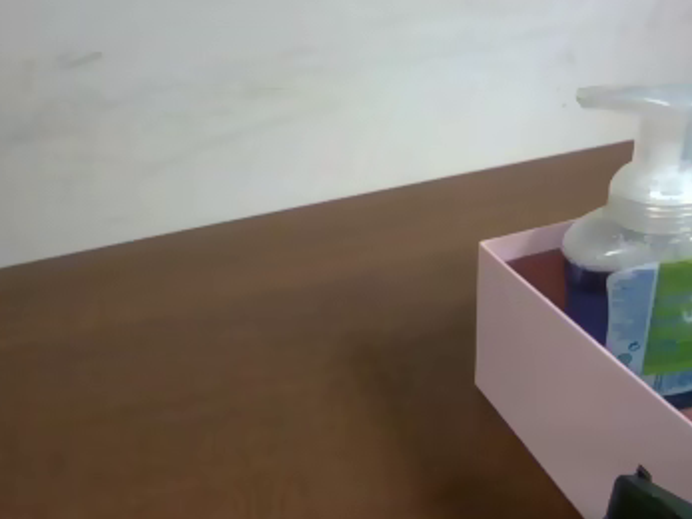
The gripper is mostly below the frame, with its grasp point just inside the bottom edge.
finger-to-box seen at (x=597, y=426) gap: 21.1cm
